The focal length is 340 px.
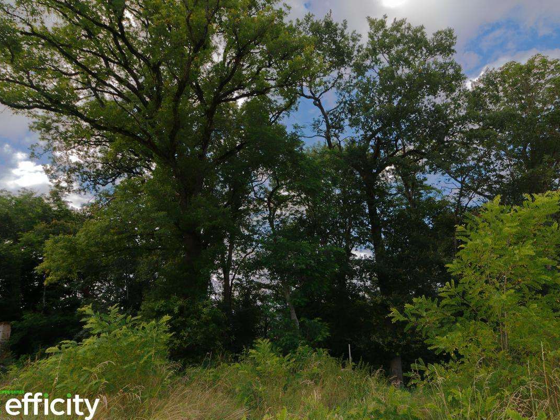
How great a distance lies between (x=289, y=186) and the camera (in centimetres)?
1401

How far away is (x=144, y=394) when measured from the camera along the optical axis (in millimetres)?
4362

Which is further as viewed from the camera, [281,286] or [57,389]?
[281,286]

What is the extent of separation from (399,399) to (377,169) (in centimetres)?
1476

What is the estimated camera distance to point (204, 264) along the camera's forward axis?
12025 millimetres

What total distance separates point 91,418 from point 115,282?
16.3 metres

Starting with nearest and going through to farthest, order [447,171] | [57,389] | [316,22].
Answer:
[57,389] < [447,171] < [316,22]

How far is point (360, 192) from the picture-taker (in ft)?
56.1

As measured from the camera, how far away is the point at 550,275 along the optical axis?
4119 millimetres

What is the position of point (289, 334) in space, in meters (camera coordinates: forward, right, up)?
(10.78, 0.32, -3.92)

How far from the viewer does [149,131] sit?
11.9 metres

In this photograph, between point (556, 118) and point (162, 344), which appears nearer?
point (162, 344)

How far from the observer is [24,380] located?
13.6ft

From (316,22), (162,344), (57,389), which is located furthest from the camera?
(316,22)

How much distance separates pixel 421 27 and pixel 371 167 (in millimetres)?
7330

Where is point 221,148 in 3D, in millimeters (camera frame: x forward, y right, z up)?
(15023, -2534, 2691)

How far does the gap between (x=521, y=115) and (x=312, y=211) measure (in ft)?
35.4

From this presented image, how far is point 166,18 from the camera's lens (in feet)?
35.4

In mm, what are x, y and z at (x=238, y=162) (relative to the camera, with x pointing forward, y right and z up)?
(13602, -1653, 1878)

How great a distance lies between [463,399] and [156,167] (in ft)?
43.7

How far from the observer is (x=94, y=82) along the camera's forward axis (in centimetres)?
1379

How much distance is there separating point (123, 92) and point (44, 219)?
11.4m

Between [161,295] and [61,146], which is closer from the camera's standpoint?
[161,295]
